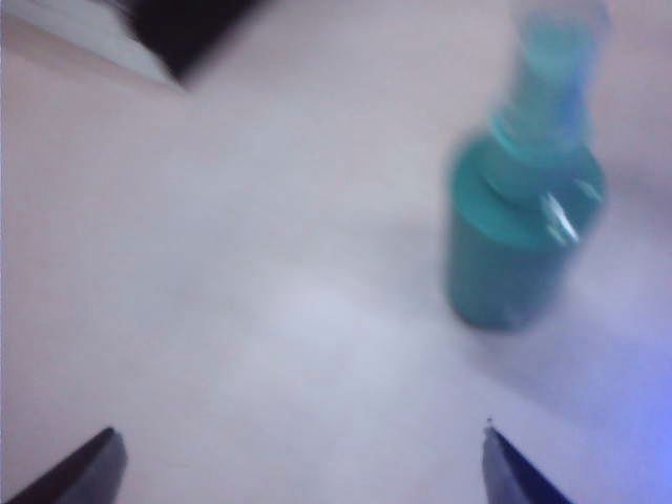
- Which of these is closer to the viewer: point (135,137) or point (623,481)?
- Point (623,481).
- does the camera sit more than 94 mm from point (168,314)
- Yep.
- 300 mm — is point (16,390) closer than that to the camera?
- Yep.
- What's the depth of point (398,305) in this frame? No need to be exact.
- About 212 mm.
